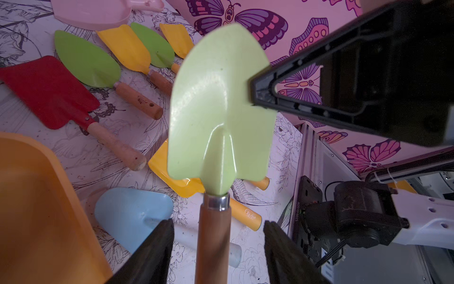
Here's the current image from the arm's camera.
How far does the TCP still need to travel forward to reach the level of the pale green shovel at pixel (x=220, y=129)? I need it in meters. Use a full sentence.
Along the gripper's pointing direction, the pale green shovel at pixel (x=220, y=129) lies ahead of the fingertips by 0.026 m.
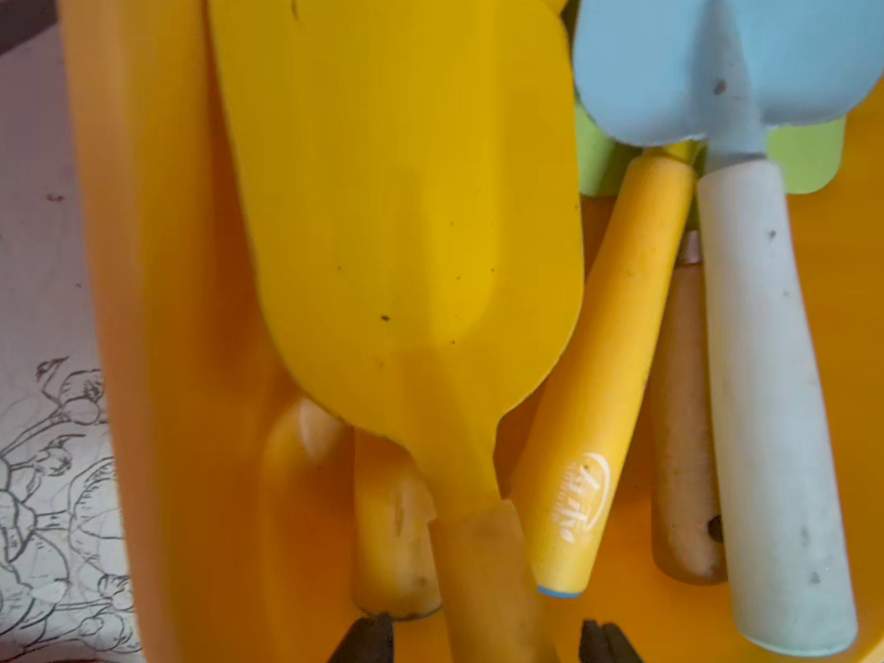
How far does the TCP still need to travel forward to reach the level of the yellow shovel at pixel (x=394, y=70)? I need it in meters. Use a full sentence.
Along the gripper's pointing direction, the yellow shovel at pixel (x=394, y=70) lies ahead of the fingertips by 0.046 m.
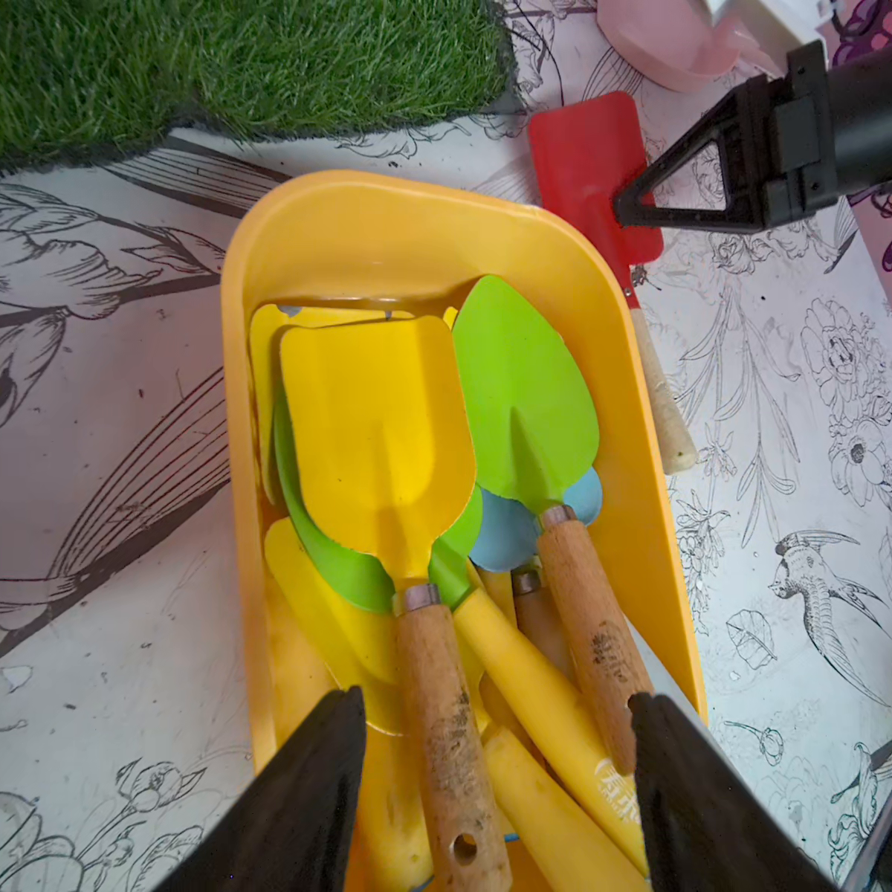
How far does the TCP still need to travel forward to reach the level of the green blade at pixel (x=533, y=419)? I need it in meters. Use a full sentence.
Along the gripper's pointing direction, the green blade at pixel (x=533, y=419) lies ahead of the fingertips by 0.146 m.
